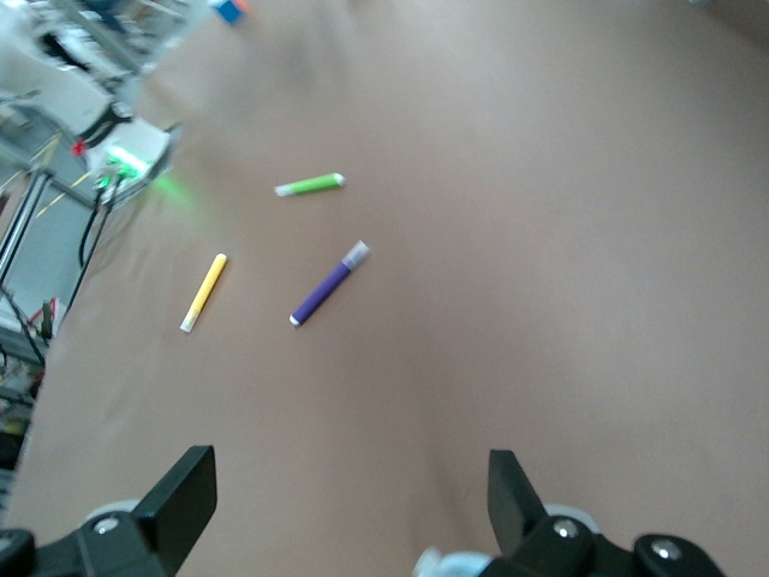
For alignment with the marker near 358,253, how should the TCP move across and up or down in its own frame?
left 2.1 cm, up 5.8 cm
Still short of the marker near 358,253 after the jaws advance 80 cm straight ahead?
no
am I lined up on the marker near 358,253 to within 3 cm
no
